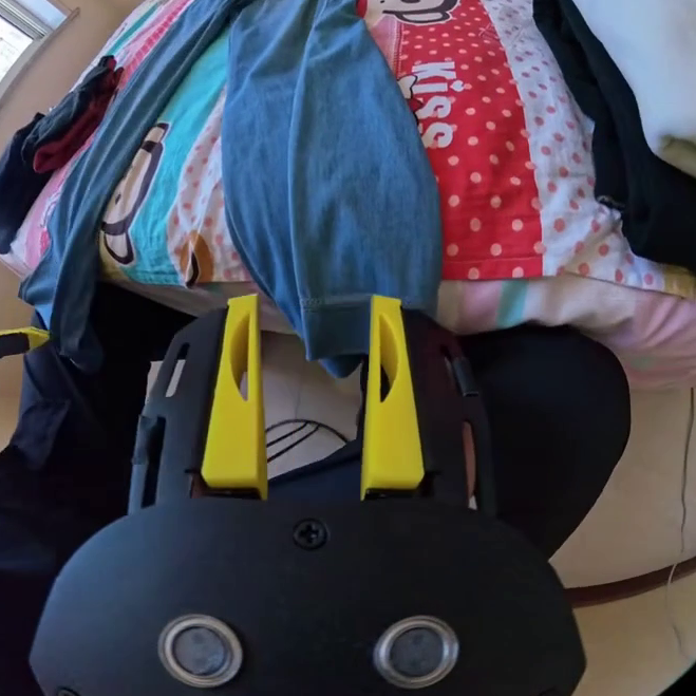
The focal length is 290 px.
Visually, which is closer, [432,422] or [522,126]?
[432,422]

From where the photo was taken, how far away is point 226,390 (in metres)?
0.076

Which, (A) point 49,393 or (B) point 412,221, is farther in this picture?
(A) point 49,393

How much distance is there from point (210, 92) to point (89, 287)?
284mm

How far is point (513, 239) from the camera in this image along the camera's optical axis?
14.9 cm

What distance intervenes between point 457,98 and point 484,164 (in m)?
0.060

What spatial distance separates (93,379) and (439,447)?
44.5 centimetres

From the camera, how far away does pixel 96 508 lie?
24.1 cm

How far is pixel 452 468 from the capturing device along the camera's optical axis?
6.7cm

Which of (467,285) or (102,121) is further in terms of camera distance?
(102,121)

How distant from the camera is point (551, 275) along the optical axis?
14.2cm

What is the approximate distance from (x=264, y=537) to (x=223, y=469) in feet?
0.068

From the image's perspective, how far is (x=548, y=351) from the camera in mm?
168

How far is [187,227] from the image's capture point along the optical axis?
0.211 m

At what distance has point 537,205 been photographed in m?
0.143

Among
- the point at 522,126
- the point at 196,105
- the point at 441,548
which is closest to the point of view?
the point at 441,548

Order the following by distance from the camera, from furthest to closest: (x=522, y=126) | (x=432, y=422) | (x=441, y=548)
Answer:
(x=522, y=126)
(x=432, y=422)
(x=441, y=548)

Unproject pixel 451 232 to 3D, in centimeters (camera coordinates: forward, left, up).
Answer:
(15.7, -6.1, 6.4)

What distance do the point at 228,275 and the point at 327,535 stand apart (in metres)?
0.201

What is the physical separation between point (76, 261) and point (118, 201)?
0.310ft

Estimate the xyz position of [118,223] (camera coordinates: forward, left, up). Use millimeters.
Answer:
(231, 242, 127)

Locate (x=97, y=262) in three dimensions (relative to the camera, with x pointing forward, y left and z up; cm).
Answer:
(26.3, 30.3, 9.6)

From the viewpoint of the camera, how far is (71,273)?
24.4 centimetres
